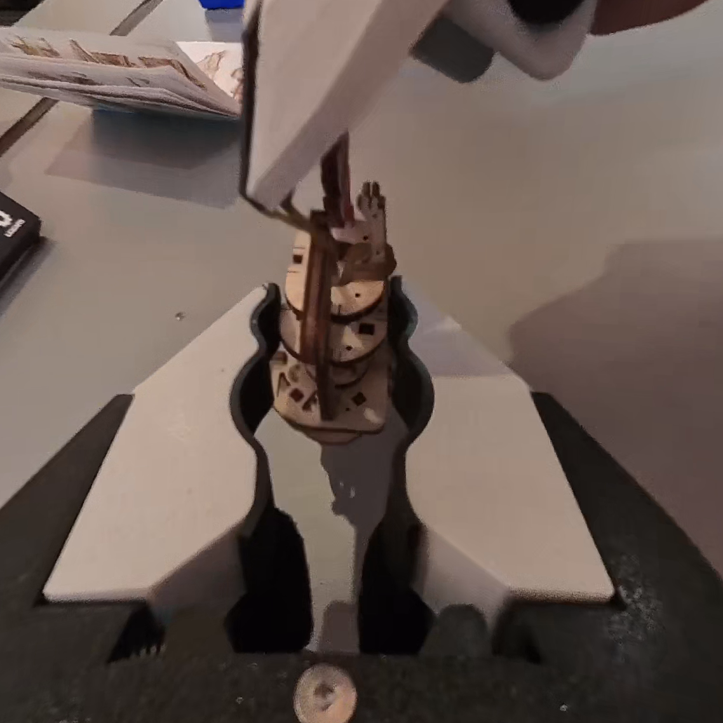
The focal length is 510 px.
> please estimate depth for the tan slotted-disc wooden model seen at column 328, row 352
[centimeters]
12 centimeters
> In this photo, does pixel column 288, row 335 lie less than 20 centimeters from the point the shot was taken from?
yes
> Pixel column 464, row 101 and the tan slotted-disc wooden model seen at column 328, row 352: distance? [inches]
10 inches
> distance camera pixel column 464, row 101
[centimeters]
31 centimeters
